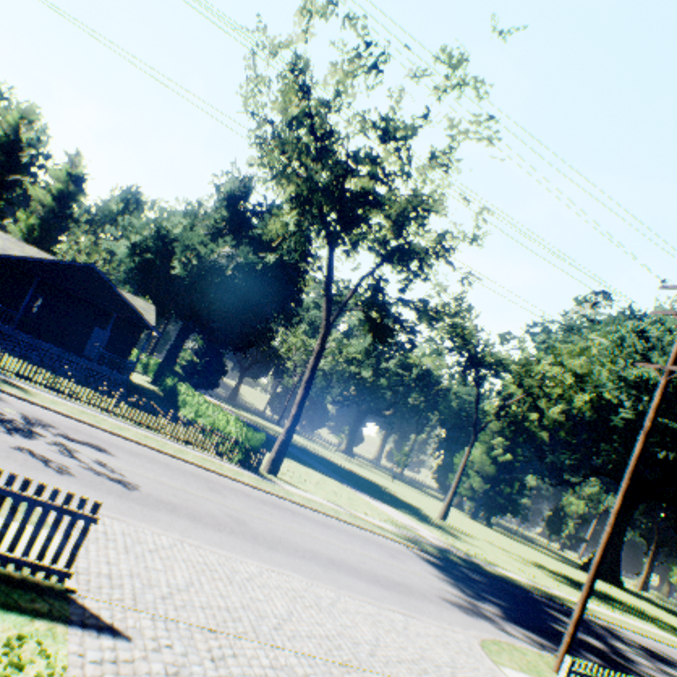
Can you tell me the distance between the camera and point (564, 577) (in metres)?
48.8

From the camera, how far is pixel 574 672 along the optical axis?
11.4 m

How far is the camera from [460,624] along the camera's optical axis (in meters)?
15.1

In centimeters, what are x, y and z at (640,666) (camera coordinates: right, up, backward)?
(1185, -1312, -2221)

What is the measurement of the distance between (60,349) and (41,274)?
467cm

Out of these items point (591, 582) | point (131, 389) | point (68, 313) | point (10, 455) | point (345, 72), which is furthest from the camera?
point (131, 389)

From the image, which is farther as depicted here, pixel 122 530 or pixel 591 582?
pixel 591 582

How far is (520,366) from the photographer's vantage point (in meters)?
54.6

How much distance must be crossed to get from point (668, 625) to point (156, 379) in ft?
169

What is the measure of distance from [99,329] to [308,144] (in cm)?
1963

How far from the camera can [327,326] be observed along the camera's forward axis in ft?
93.5

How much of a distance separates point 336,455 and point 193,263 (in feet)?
137

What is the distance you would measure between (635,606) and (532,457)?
2427cm

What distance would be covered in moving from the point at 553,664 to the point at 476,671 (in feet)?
14.2

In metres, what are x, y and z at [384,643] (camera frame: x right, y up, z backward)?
(0.88, -6.19, -10.59)

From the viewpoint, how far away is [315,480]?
33.8 metres

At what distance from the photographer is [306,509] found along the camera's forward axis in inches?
863

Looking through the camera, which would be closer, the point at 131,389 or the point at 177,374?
the point at 131,389

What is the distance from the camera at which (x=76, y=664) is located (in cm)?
538

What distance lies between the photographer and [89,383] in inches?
826

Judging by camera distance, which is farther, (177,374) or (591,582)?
(177,374)

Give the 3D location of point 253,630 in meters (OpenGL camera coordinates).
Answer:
(-1.43, -4.81, -8.32)

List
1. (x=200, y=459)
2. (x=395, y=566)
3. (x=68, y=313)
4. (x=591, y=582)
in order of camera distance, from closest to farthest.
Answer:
(x=591, y=582)
(x=395, y=566)
(x=200, y=459)
(x=68, y=313)
